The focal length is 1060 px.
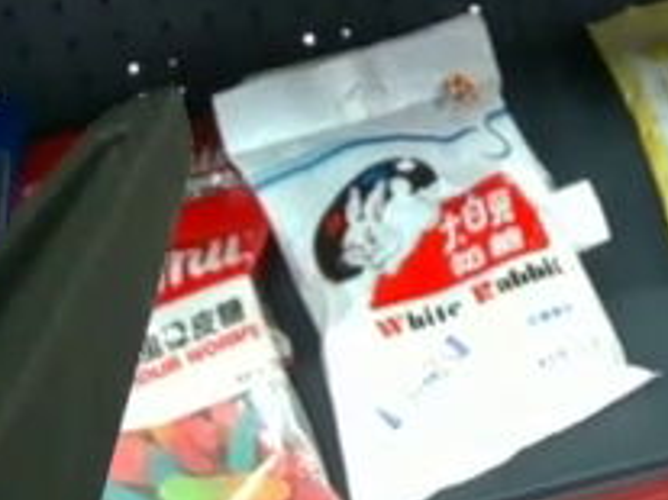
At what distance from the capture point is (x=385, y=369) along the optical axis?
1.513ft

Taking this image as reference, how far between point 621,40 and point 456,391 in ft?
0.859

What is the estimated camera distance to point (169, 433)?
46.4 cm

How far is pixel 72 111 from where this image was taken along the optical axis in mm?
626

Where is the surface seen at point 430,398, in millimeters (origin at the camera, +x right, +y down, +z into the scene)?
(43, 63, 456)

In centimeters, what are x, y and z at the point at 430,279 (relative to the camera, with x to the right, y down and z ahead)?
(4.5, 1.3, 47.8)

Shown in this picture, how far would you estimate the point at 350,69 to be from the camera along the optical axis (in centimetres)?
53.1

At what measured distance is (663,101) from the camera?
55.3cm

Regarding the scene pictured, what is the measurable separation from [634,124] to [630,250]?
0.301 feet

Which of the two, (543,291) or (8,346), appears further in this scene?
(543,291)

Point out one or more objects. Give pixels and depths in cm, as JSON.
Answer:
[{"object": "white candy bag", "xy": [430, 253], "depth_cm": 48.4}]

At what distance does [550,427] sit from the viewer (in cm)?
45.5

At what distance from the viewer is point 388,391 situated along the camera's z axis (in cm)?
45.9

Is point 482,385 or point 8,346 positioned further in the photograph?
point 482,385

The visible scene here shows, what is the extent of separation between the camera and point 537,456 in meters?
0.452

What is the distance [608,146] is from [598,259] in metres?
0.081

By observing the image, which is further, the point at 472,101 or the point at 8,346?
the point at 472,101

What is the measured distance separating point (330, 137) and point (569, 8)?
193mm
